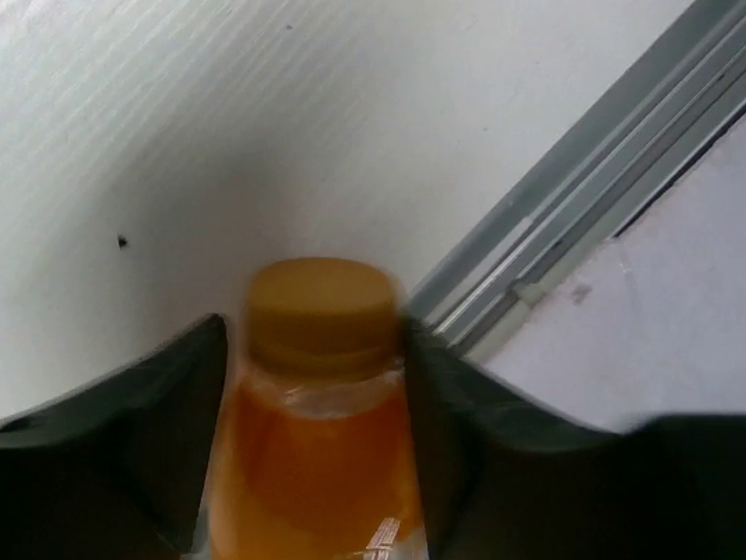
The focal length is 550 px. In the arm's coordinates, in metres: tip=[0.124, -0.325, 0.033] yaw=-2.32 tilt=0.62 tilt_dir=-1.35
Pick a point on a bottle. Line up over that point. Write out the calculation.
Bottle: pixel (313, 486)
Where the gripper would land: (313, 326)
Offset right in the picture ≈ -0.010 m
Offset up in the picture ≈ -0.027 m
Picture right, in the arm's axes = (cos(yaw), sin(yaw)) = (cos(-2.32), sin(-2.32)) = (-0.681, -0.732)
Picture up, in the arm's axes = (-sin(yaw), cos(yaw)) = (0.732, -0.681)
Move = offset right × picture right + offset up × picture up = -0.010 × (-0.681, -0.732) + (-0.027) × (0.732, -0.681) = (-0.013, 0.026) m
Target = tip + move = (0.124, -0.325) + (-0.013, 0.026) = (0.111, -0.299) m
Length of the move = √((-0.013)² + 0.026²) = 0.029 m
Already lined up (within 0.02 m)? 0.029 ≥ 0.02, so no
